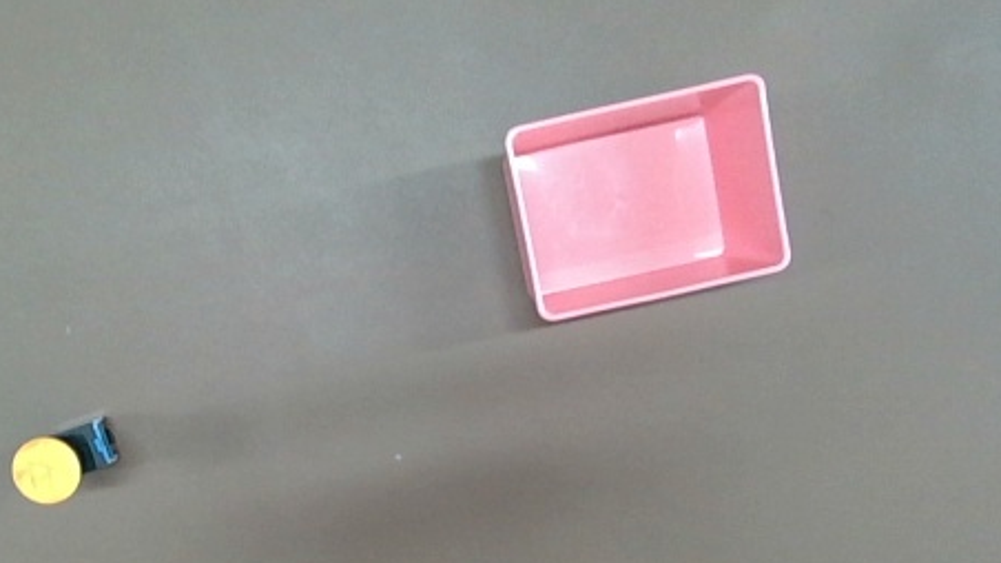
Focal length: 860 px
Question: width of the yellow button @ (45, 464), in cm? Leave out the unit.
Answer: 4

